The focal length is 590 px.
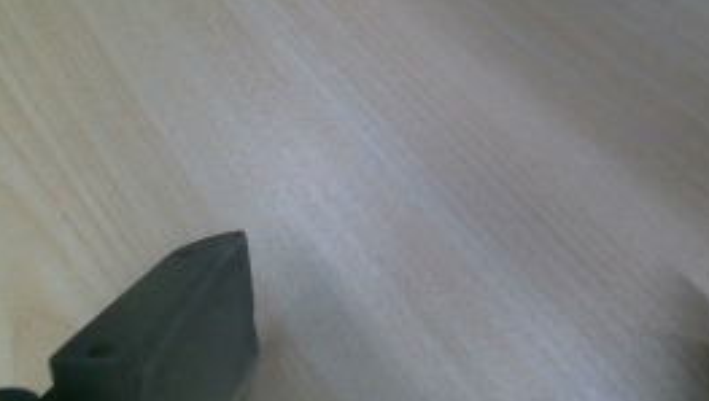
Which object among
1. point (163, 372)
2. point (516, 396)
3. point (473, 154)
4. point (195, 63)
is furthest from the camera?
point (195, 63)

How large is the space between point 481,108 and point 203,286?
74 mm

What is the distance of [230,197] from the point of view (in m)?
0.122

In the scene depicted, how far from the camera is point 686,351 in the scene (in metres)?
0.093

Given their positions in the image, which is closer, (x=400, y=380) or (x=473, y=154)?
(x=400, y=380)

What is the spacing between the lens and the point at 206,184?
0.409ft

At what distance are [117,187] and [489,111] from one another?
7.9 cm

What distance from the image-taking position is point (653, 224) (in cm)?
10.6

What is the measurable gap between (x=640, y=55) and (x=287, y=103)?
0.265ft

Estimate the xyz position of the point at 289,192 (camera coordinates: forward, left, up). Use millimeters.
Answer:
(121, 13, 2)

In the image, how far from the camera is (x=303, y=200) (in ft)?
0.392

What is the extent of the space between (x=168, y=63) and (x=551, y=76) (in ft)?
0.289

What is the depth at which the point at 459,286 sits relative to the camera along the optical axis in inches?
4.14

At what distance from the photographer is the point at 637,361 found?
0.093 metres

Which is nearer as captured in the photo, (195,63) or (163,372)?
(163,372)

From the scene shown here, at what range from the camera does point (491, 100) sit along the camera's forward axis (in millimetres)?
127

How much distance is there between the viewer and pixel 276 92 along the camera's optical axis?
0.136m

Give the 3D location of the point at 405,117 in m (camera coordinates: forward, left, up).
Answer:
(0.127, -0.011, 0.018)

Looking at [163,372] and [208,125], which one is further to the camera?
[208,125]

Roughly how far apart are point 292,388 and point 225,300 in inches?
1.05

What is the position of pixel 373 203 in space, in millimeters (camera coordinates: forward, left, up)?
(117, -4, -1)

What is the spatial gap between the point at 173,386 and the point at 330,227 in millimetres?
52

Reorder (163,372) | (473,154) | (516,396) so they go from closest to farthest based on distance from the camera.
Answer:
(163,372) < (516,396) < (473,154)
